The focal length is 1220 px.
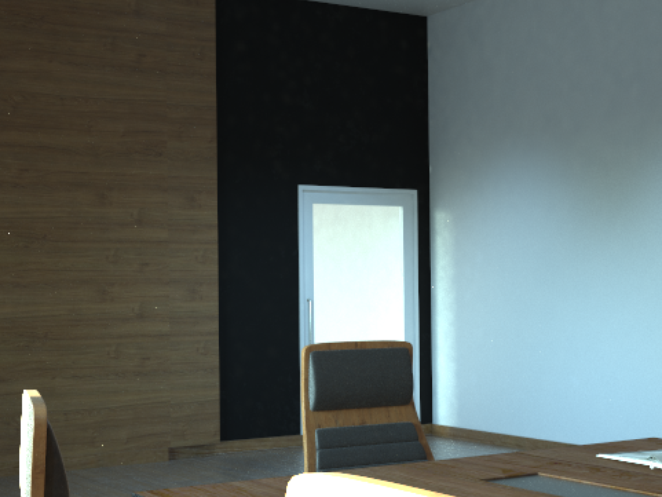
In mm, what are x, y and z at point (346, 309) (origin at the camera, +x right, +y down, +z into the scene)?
(130, 515, 10353)

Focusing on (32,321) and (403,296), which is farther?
(403,296)

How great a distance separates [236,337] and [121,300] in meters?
1.05

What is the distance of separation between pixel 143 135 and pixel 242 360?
1.95 meters

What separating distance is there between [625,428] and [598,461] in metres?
5.59

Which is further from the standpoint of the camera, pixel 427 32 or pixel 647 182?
pixel 427 32

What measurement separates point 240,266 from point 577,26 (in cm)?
322

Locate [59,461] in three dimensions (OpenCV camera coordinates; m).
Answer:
(-0.39, 0.31, 1.76)

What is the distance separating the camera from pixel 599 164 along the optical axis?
8996 millimetres

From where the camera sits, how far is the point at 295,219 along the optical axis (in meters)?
10.1

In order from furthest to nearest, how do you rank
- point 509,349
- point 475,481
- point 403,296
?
1. point 403,296
2. point 509,349
3. point 475,481

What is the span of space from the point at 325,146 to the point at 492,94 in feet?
4.77

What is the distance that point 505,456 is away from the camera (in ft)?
11.5

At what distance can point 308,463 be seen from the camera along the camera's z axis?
3.65 metres

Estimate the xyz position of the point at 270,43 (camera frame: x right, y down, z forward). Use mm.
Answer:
(-494, -1678, 10037)

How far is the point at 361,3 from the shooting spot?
1037 centimetres

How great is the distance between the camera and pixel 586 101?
9118mm

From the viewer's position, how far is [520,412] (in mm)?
9724

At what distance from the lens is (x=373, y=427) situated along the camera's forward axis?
3799 mm

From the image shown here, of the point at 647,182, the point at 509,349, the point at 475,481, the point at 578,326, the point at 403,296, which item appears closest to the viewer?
the point at 475,481

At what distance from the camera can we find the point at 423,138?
10.8 m

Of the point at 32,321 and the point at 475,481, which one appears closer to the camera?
the point at 475,481

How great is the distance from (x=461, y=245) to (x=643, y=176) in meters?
2.16
